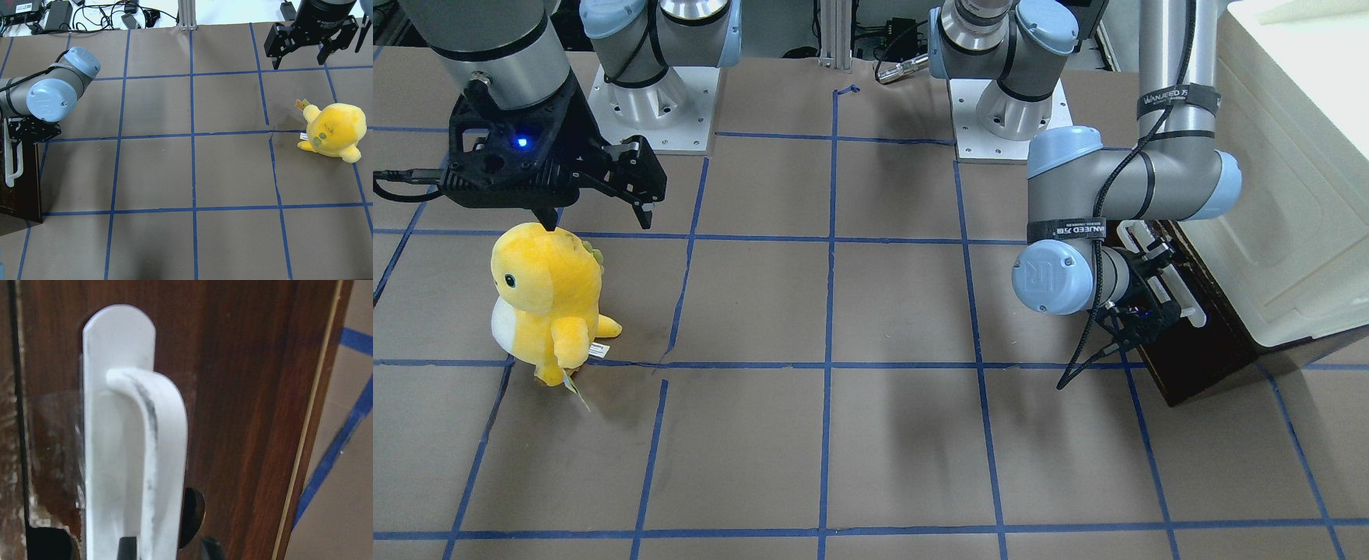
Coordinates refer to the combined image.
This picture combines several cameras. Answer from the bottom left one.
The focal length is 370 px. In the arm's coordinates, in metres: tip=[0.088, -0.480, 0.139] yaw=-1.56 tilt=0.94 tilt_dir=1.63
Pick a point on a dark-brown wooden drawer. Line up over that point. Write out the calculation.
Dark-brown wooden drawer: at (247, 396)
Going straight down, the gripper lands at: (336, 493)
Gap right in the picture ≈ -0.013 m
Gap up in the picture ≈ 0.064 m
Picture right, in the arm's axes = (cos(yaw), sin(yaw)) = (cos(-1.56), sin(-1.56)) = (0.011, -1.000)
Picture up, in the arm's axes = (-sin(yaw), cos(yaw)) = (1.000, 0.011)
Move = gap right × picture right + gap up × picture up = -0.013 × (0.011, -1.000) + 0.064 × (1.000, 0.011) = (0.064, 0.014) m
Goal = tip + move = (0.088, -0.480) + (0.064, 0.014) = (0.152, -0.466) m
Distance to move = √(0.064² + 0.014²) = 0.066 m
Lined up before the move (within 0.02 m)? 0.066 ≥ 0.02, so no
